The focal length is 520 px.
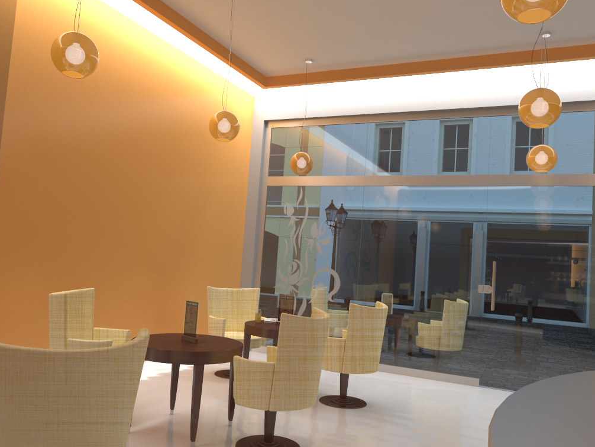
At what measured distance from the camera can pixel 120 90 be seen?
563cm

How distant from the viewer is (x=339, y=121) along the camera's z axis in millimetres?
7587

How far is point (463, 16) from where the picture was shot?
17.7 feet

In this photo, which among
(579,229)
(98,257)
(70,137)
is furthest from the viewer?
(579,229)

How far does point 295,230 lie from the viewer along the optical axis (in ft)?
25.4

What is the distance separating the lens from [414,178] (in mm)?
7035

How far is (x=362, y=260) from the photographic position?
724 centimetres

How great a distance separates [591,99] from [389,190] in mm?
2621

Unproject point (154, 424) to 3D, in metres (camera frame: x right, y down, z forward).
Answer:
(-1.14, 1.60, 4.18)

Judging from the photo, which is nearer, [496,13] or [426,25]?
[496,13]

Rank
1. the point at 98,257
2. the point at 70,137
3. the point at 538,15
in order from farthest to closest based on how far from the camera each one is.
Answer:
the point at 98,257, the point at 70,137, the point at 538,15

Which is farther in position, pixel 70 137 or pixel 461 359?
pixel 461 359

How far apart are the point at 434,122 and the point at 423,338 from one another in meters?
2.86

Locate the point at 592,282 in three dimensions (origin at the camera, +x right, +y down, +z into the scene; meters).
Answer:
(3.40, 0.68, 6.04)

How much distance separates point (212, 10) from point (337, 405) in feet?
14.1

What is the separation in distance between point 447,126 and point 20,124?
500 cm

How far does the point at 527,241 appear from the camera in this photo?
6373 mm

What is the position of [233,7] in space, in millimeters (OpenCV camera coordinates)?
(-680, -2283, 5567)

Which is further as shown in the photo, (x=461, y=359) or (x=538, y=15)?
(x=461, y=359)

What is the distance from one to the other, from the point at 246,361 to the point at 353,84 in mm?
4792

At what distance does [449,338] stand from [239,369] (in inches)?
151

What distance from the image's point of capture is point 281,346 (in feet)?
11.6

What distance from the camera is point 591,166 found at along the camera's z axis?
6.16 metres
